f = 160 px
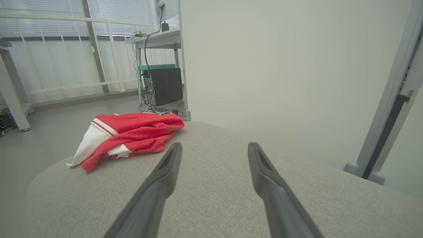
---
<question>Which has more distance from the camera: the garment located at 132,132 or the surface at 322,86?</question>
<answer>The surface at 322,86</answer>
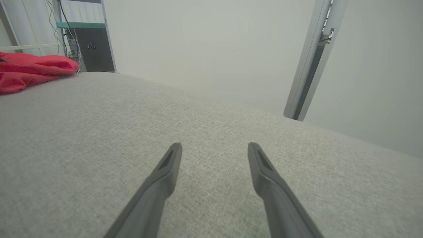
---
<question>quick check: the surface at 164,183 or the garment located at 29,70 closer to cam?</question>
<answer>The surface at 164,183</answer>
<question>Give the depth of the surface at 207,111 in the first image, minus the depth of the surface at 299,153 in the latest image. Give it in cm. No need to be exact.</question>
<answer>89 cm</answer>
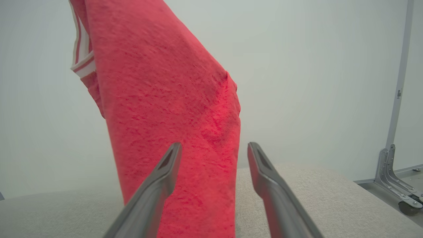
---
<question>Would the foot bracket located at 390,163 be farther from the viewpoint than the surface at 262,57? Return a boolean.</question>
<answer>True</answer>
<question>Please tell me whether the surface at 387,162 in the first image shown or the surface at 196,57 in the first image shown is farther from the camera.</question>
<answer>The surface at 196,57 in the first image shown</answer>
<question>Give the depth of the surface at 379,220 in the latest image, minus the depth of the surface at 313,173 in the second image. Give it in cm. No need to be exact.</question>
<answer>13 cm</answer>
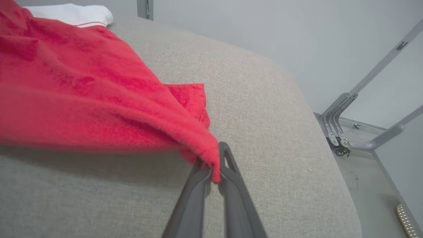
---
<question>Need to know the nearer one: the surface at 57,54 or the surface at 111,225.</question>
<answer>The surface at 111,225</answer>
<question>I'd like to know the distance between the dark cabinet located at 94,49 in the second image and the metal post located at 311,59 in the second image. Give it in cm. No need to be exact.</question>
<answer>~173 cm</answer>
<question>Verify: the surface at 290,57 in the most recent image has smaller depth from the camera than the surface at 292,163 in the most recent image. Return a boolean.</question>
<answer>False</answer>
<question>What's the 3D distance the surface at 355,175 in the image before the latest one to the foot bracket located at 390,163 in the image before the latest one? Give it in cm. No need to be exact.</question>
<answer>~17 cm</answer>
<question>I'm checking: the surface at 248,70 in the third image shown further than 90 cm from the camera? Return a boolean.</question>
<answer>False</answer>
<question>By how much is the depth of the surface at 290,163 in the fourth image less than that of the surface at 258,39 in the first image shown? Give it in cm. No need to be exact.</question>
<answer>47 cm</answer>
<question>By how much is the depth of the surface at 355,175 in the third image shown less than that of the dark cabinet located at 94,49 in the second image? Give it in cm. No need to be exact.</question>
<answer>75 cm</answer>
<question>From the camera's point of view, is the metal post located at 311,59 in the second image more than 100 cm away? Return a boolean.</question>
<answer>False</answer>
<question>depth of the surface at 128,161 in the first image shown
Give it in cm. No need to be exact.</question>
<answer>~36 cm</answer>
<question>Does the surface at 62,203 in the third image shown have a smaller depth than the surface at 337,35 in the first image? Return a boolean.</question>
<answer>True</answer>
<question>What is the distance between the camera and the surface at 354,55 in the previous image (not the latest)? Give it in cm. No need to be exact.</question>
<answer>~56 cm</answer>
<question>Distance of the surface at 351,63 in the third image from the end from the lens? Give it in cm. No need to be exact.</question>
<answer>~41 cm</answer>
